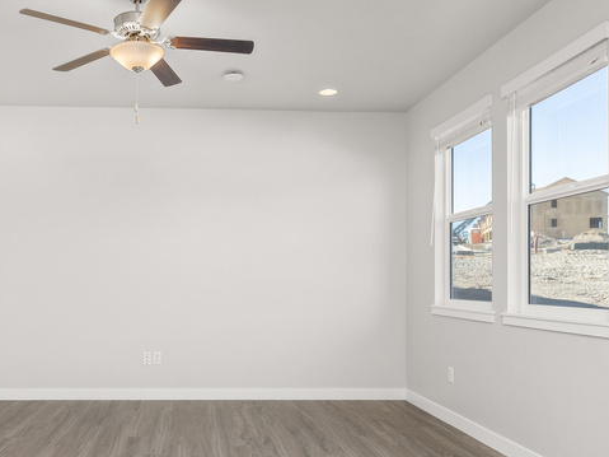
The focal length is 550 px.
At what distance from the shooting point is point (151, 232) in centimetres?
506

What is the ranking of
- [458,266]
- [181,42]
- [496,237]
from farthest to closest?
[458,266], [496,237], [181,42]

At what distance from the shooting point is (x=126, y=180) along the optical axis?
5.07 meters

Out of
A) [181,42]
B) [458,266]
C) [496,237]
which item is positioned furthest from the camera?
[458,266]

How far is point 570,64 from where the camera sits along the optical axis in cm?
333

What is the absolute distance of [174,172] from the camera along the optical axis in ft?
16.9

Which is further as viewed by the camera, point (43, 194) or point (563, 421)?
point (43, 194)

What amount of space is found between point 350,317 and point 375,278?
0.45 metres

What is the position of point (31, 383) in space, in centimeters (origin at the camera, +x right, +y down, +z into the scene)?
(-257, 145, 470)

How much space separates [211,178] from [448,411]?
9.55 ft

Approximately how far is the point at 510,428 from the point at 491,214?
1470mm

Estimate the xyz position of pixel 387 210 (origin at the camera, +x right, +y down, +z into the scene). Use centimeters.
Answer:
(75, -14, 548)

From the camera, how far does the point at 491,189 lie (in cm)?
416

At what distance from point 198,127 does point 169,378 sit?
2.40 meters

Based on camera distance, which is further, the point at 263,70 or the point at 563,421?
the point at 263,70

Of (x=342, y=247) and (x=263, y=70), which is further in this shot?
(x=342, y=247)

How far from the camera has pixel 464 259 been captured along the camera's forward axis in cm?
463

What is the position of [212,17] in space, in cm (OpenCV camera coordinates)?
(-58, -126, 341)

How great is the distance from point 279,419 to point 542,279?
2191mm

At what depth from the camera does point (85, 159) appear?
16.5 ft

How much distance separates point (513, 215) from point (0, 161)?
4362 mm

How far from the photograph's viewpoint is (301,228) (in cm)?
531

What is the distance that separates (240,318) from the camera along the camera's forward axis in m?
5.11
